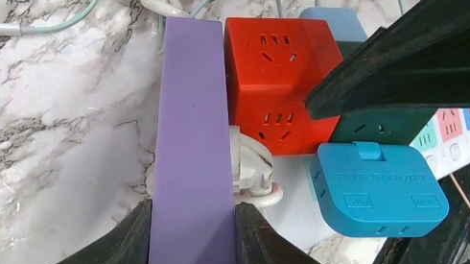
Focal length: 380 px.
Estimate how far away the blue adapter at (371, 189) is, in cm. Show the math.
Physical size ≈ 6.5 cm
Endpoints: (315, 189), (441, 189)
Size in the image = 441 - 315 = 126 px
Distance from the camera = focal length · physical size / size in the image = 380 · 6.5 / 126 = 19.6 cm
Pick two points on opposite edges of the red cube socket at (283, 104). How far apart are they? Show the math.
Physical size ≈ 7.6 cm
Endpoints: (283, 18), (283, 155)
Size in the image = 155 - 18 = 137 px
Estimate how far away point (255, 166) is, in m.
0.178
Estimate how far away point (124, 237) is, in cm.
10.4
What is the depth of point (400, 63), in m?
0.131
